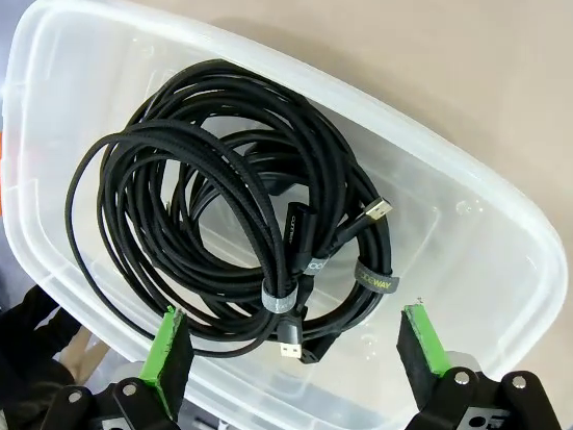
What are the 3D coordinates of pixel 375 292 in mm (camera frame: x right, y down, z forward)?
(56, 48, 230)

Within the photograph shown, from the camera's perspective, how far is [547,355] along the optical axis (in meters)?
0.262

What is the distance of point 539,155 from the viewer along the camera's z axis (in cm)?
21.3

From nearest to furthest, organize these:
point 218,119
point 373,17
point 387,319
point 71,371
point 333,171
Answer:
point 333,171
point 373,17
point 218,119
point 387,319
point 71,371

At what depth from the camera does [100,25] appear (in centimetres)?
20.5

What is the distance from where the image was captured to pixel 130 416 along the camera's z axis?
0.082 metres

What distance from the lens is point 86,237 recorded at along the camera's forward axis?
300 mm

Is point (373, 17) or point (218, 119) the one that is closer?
point (373, 17)

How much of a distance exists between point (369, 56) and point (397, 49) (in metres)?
0.019

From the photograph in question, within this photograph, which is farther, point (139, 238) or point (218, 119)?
point (218, 119)

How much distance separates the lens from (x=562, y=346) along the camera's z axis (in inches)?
9.99

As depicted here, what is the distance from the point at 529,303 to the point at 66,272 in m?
0.303

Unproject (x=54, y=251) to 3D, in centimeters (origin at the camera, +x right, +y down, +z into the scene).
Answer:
(-18.6, 2.8, 26.3)

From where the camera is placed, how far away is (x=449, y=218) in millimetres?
248

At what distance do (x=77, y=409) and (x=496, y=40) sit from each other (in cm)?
27.6

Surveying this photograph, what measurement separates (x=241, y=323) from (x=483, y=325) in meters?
0.194

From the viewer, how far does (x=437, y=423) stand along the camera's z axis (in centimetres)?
7.6
